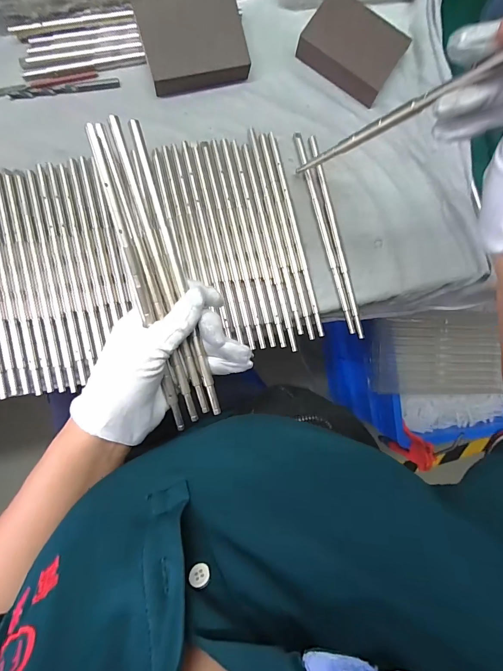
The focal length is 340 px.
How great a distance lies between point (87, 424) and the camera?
0.735 feet

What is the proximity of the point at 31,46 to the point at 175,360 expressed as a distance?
0.35 m

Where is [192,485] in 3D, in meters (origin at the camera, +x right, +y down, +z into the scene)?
(-0.037, 0.094, 0.211)

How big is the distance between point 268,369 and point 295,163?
0.78 meters

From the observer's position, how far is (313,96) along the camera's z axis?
355mm

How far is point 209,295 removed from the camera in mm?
243

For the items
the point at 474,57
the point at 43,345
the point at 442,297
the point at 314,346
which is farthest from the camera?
the point at 314,346

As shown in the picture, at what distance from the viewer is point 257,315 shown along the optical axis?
13.06 inches

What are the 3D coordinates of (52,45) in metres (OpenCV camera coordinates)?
(-0.197, -0.287, 0.334)

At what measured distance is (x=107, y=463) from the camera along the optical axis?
251 mm

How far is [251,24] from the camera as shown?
354 mm

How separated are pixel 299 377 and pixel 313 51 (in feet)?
2.77

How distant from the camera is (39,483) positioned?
0.24 meters

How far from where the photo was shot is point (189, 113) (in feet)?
1.13

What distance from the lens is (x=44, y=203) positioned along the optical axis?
32.2cm

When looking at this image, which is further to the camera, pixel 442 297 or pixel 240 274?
pixel 442 297

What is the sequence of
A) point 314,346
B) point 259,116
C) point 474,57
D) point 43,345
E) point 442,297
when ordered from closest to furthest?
point 474,57 → point 43,345 → point 259,116 → point 442,297 → point 314,346

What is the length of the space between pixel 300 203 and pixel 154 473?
282mm

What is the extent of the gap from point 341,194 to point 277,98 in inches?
4.73

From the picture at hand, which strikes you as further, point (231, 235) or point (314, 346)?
point (314, 346)

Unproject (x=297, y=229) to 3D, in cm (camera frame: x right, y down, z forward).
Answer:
(4.7, -10.7, 34.1)

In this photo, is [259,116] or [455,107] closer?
[455,107]

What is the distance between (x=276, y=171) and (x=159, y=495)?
31.0 centimetres
